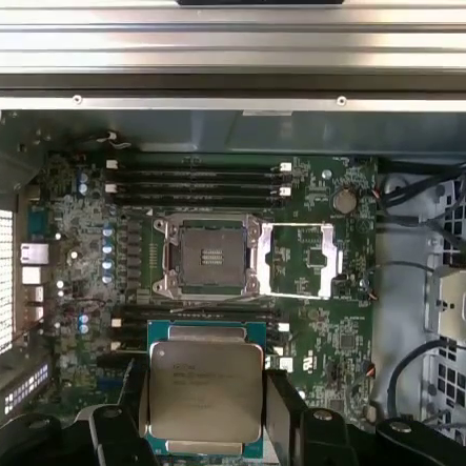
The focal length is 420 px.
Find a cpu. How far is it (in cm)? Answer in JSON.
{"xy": [206, 388], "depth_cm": 15.9}
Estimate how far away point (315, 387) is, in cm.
37.2
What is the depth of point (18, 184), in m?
0.303
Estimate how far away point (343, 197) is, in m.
0.359
